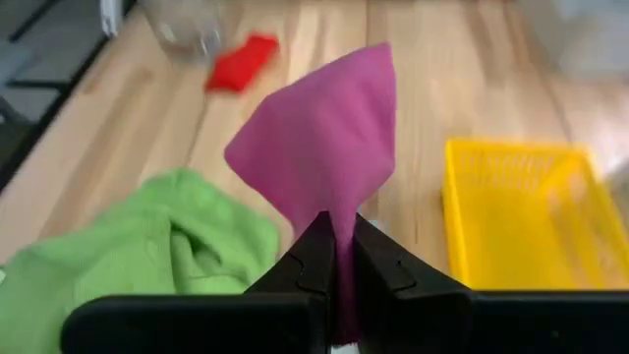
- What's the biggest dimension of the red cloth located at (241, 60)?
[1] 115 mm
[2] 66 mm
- [1] 115 mm
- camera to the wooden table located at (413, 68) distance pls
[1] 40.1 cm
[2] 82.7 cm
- [1] 40.1 cm
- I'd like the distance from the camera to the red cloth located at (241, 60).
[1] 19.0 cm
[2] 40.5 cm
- [2] 40.5 cm
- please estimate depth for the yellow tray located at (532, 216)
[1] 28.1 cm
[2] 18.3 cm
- [1] 28.1 cm
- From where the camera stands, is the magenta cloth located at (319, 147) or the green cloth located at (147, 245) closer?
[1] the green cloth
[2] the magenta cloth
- [2] the magenta cloth
